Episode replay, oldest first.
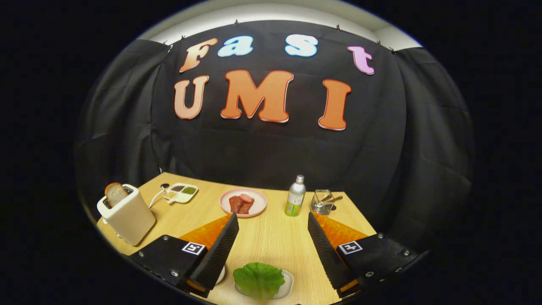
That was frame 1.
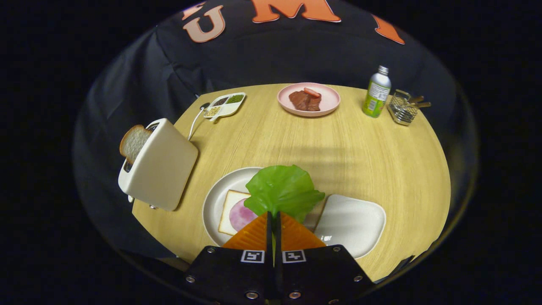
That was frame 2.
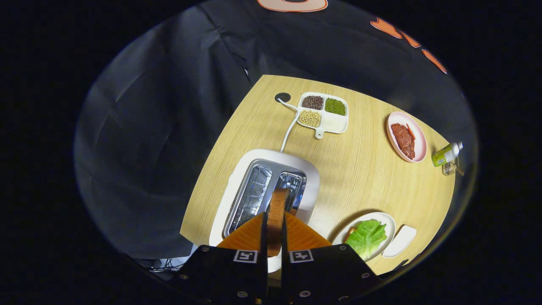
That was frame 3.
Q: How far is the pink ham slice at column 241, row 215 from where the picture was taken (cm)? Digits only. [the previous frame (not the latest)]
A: 22.2
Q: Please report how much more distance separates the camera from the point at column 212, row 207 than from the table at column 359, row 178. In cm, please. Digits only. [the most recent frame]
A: 4.8
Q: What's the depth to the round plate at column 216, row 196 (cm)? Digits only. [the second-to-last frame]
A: 26.4
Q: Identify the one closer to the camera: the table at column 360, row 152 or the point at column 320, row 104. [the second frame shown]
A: table at column 360, row 152
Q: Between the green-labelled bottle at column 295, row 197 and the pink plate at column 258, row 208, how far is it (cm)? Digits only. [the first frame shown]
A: 15.8
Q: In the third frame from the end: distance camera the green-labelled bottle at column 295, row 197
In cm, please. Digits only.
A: 44.9
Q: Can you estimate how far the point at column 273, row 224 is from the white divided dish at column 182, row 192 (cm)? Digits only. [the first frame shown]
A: 43.5
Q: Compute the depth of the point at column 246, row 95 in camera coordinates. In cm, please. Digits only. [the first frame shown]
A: 65.5
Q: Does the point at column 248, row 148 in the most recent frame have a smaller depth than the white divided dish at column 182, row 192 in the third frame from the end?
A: Yes.
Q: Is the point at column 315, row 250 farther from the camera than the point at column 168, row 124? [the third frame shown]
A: No.
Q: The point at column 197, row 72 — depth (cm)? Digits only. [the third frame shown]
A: 52.6
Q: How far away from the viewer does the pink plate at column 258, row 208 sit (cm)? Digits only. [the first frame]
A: 50.1
